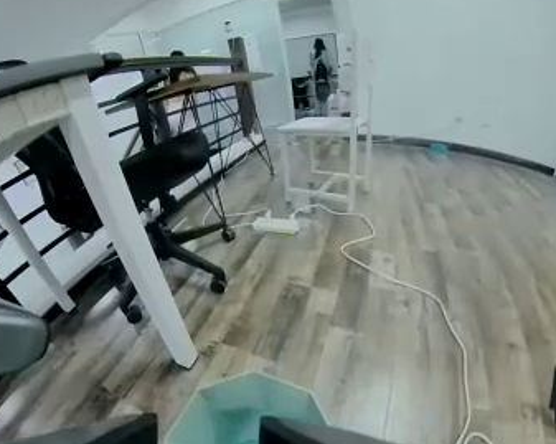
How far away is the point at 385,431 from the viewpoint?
443 millimetres

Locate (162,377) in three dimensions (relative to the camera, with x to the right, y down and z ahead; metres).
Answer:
(-0.314, 0.429, 0.557)

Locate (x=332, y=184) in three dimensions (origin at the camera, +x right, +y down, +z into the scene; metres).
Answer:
(0.351, -0.247, 1.703)

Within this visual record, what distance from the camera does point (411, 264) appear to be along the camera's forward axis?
3.193ft

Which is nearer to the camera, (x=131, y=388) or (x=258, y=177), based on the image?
(x=131, y=388)

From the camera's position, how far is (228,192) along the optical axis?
1.789 metres

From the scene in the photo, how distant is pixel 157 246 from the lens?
3.000 ft

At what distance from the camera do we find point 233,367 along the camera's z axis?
1.965 ft

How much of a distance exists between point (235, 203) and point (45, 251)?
3.622 feet

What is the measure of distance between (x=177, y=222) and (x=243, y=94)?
187.4 cm

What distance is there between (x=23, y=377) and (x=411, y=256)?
1.608 meters

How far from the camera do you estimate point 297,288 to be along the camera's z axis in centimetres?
88.1

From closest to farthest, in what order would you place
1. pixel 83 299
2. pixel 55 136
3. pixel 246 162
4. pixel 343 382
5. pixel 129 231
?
pixel 129 231 → pixel 343 382 → pixel 55 136 → pixel 83 299 → pixel 246 162

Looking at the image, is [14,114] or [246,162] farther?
[246,162]

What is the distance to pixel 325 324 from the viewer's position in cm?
73.2

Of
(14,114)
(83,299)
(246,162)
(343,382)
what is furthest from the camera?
(246,162)

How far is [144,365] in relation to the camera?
1.923 feet

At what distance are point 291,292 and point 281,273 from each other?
11.6 cm

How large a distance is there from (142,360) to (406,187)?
1.769 metres

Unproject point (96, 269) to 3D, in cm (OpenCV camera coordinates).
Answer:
(-87.4, 19.4, 99.8)

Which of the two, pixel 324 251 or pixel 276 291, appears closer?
pixel 276 291

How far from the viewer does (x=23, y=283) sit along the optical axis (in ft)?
2.422

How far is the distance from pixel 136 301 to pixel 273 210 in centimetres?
88.9
